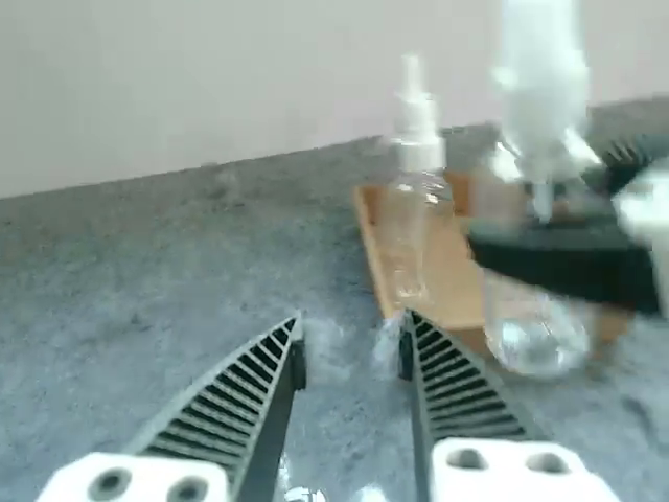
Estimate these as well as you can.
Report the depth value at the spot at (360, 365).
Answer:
11.7 inches
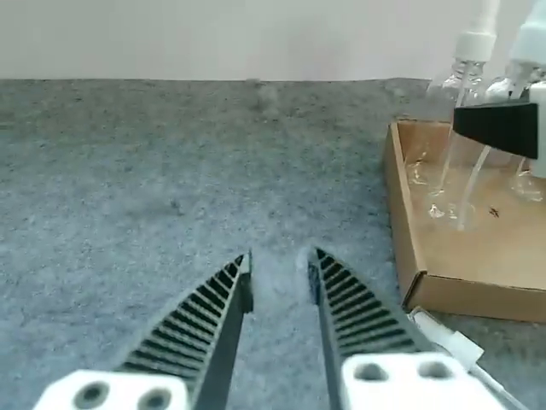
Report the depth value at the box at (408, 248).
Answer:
9.4 inches
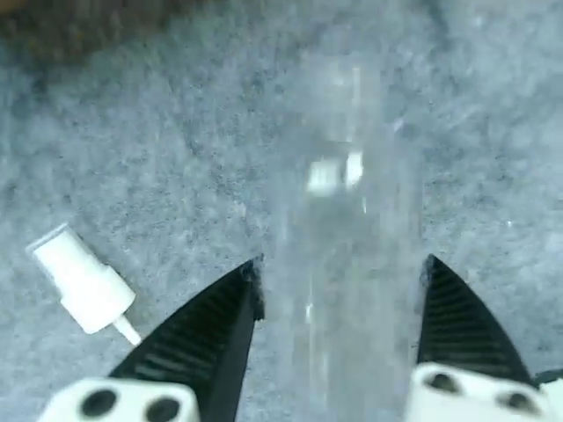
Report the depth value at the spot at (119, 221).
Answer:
6.0 inches
